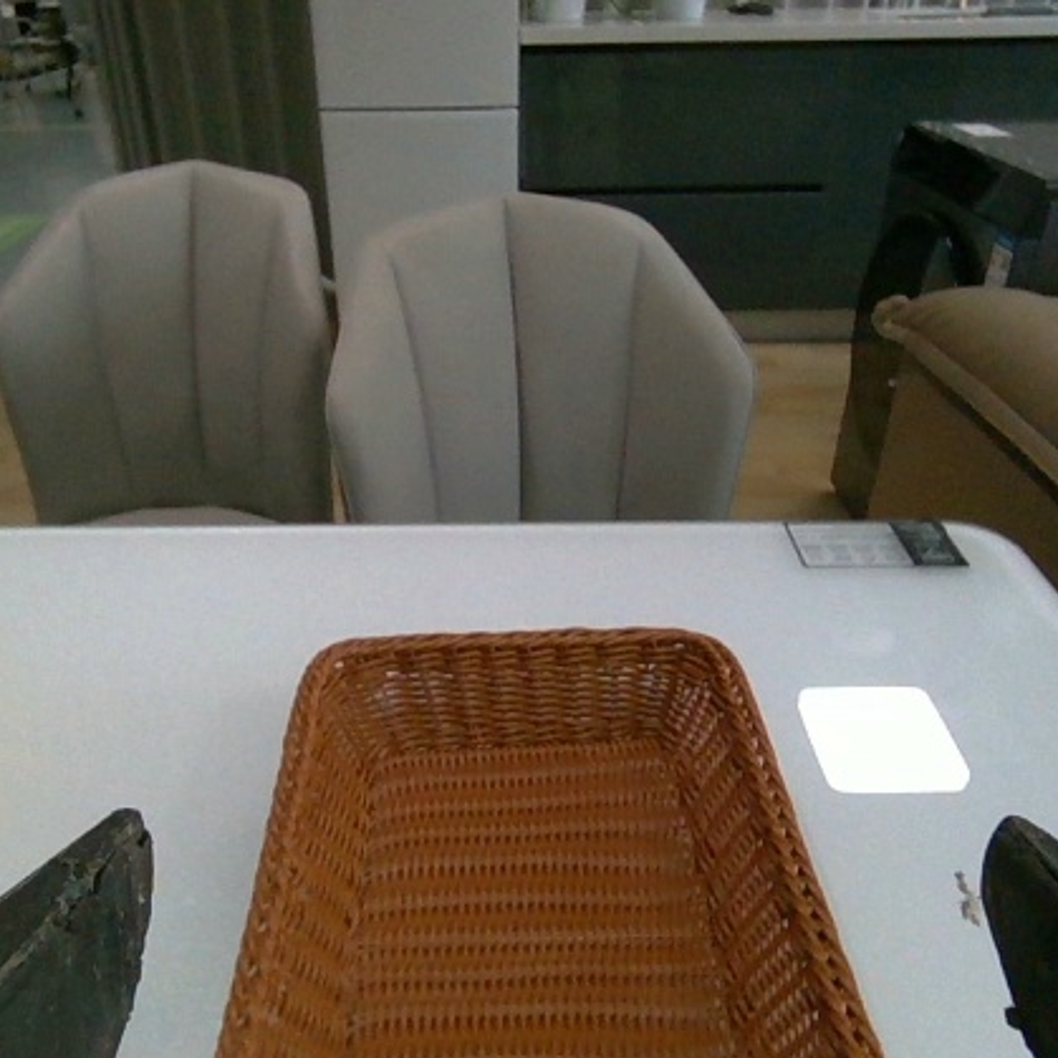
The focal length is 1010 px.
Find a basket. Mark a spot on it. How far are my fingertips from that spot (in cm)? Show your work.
Where the fingertips would meet: pixel (563, 842), depth ≈ 10.0 cm
Basket: pixel (544, 973), depth ≈ 46.5 cm
Forward = object depth - fingertip depth = 46.5 - 10.0 = 36.5 cm
Right of the fingertips ≈ 2.0 cm
Down from the fingertips ≈ 14.3 cm
Distance = sqrt(forward^2 + right^2 + down^2) = sqrt(36.5^2 + 2.0^2 + 14.3^2) = 39.3 cm
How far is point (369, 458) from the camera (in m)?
1.055
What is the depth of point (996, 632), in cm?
73.2
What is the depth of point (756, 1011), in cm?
43.2
